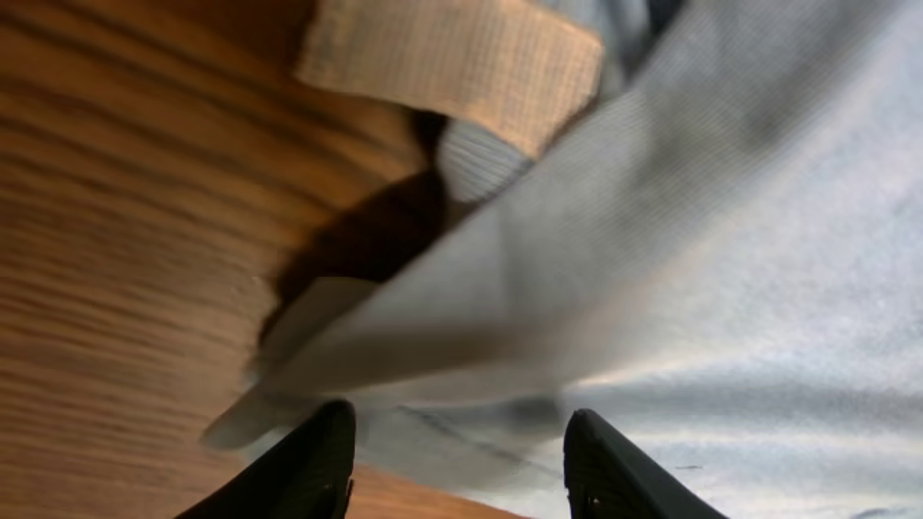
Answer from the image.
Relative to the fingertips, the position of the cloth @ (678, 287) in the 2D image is higher.
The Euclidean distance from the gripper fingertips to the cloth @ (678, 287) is 2.5 in.
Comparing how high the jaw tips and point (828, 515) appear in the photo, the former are higher.
